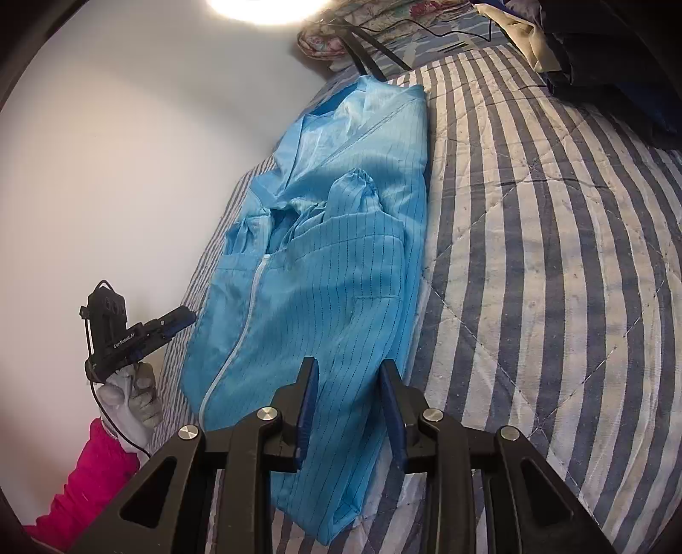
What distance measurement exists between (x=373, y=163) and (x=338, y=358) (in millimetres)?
163

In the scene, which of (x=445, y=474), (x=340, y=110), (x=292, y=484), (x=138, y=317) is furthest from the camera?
(x=138, y=317)

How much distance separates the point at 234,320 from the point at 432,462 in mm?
231

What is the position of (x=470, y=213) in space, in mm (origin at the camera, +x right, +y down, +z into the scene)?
(80, -53, 152)

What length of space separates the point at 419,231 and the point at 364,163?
0.09 m

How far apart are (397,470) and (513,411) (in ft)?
0.21

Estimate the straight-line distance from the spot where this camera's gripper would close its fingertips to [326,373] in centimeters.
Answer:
1.7

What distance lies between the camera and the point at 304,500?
0.11m

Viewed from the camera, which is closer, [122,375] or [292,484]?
[292,484]

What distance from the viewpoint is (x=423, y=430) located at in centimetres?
7.4

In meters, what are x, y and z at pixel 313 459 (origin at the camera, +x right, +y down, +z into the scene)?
(-0.017, 0.085, 0.120)

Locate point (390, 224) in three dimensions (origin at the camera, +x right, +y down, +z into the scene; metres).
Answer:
(0.028, -0.045, 0.163)

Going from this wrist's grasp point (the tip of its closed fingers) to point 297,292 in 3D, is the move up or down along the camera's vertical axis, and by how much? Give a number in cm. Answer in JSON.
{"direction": "up", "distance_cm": 3.9}

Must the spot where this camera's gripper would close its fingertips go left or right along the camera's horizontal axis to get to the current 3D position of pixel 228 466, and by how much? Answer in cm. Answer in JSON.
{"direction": "left", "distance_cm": 3.1}

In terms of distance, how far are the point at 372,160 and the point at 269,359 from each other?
182mm

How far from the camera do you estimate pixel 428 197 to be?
0.18 m

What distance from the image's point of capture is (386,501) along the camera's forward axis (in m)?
0.11

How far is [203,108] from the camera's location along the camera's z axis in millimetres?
566

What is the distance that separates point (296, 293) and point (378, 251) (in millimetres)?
64

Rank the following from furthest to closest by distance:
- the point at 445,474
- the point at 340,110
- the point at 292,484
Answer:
the point at 340,110
the point at 292,484
the point at 445,474

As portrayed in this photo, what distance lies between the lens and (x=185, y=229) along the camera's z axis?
58.7 cm

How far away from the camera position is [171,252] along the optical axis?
565mm

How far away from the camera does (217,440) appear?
0.07 metres

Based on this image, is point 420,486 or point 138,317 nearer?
point 420,486

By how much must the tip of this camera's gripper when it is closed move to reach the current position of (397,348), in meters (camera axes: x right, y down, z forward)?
(0.026, -0.009, 0.006)

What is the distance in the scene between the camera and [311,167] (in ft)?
1.04

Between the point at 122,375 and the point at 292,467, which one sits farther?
the point at 122,375
